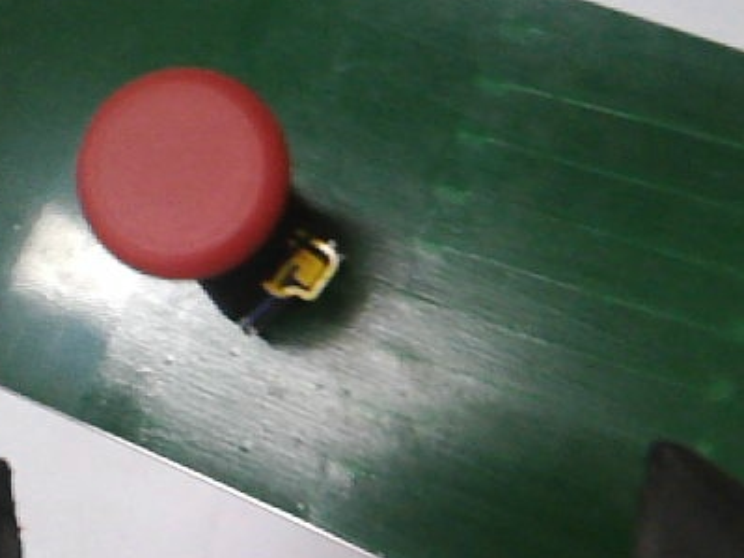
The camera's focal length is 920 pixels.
Q1. The red button at 183,163 should sit in the middle of the final image. Trimming is not allowed, only adding canvas: which side, left or right?
A1. left

Q2. From the middle of the image, which direction, left or right, should a sideways sweep go so that it meets the red button at 183,163 on its way to the border?
A2. left

